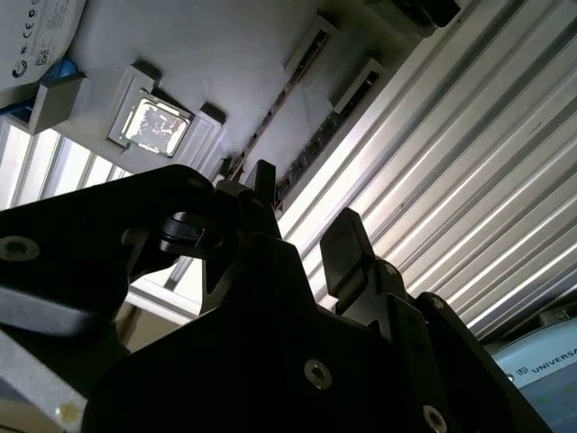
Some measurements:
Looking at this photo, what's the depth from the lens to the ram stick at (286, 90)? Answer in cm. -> 22.2 cm.
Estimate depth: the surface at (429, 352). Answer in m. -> About 0.081 m.
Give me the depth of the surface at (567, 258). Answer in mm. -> Somewhere near 295 mm.
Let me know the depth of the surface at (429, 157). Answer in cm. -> Depth: 25.2 cm.
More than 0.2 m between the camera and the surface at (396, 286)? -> No.
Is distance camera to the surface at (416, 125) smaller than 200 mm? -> No.
